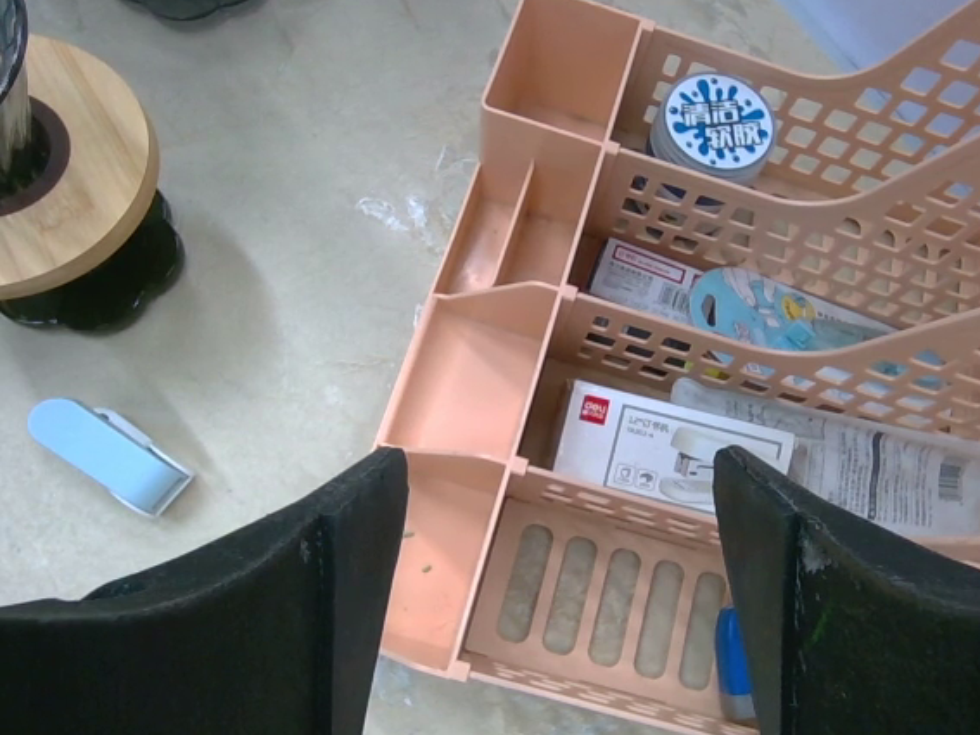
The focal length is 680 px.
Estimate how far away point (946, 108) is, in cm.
34.6
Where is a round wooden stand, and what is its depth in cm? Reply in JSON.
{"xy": [90, 244], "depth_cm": 26.9}
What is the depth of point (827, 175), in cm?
42.1
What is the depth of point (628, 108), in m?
0.386
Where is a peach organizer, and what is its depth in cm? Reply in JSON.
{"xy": [927, 196], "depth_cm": 29.8}
